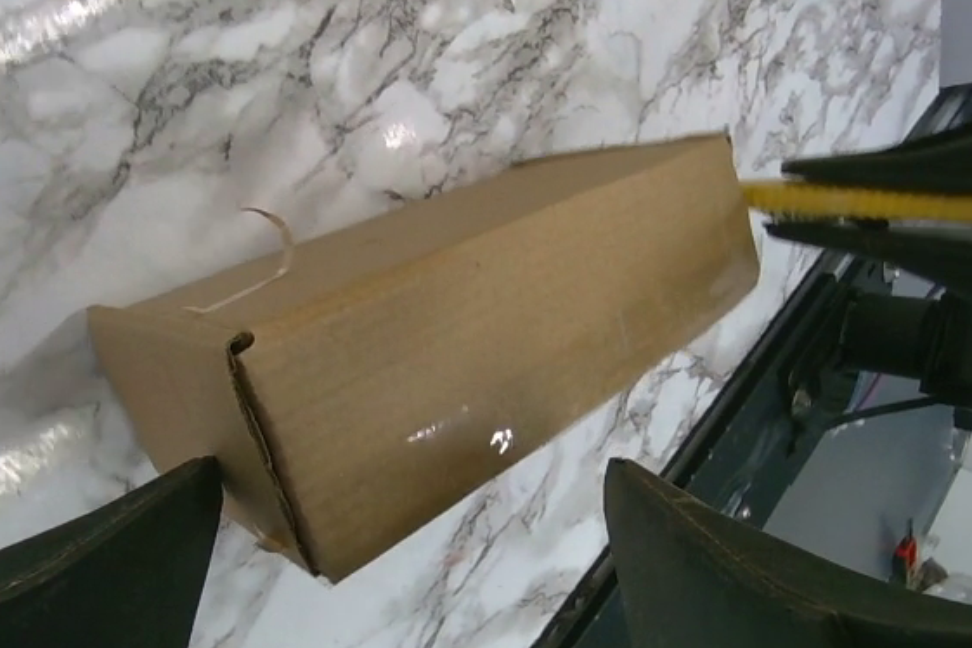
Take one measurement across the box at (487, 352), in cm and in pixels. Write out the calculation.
Real size ≈ 20.0 cm
Opposite edges: (154, 464), (756, 262)
Apparent size = √((756 - 154)² + (464 - 262)²) = 635 px
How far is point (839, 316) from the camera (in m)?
0.529
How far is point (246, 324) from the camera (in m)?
0.123
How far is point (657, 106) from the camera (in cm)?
33.7
